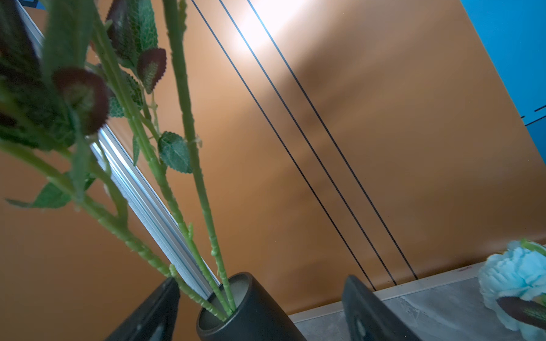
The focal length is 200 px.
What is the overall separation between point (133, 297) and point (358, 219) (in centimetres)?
43.7

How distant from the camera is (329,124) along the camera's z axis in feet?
1.101

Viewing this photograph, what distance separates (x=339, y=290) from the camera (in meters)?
0.421

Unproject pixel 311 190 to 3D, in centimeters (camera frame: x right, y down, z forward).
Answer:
(6.8, 3.4, 37.5)

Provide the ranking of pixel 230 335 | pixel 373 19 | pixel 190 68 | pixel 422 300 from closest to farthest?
pixel 230 335, pixel 373 19, pixel 422 300, pixel 190 68

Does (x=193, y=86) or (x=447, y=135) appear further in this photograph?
(x=193, y=86)

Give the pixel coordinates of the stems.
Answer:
(202, 194)

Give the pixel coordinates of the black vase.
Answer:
[253, 324]

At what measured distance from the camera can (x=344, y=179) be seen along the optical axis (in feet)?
1.164

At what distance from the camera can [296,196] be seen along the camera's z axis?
15.18 inches

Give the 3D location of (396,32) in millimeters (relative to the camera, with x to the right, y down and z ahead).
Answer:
(164, -172, 282)

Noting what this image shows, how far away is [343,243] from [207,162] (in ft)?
0.992

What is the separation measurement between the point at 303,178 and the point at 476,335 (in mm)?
276

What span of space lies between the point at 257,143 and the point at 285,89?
10.0cm

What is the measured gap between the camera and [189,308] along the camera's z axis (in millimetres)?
452

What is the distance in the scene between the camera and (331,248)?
39.9 centimetres

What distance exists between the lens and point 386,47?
28.9 centimetres

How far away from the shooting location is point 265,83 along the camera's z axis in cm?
34.0
